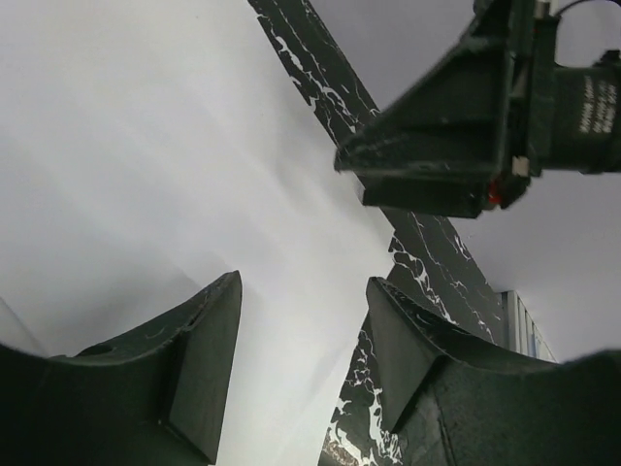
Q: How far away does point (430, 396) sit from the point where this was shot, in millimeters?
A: 79
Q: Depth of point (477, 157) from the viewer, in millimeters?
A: 169
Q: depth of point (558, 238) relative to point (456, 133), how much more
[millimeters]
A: 283
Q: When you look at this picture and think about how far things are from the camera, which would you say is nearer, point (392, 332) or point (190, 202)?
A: point (392, 332)
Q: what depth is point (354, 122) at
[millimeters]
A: 301
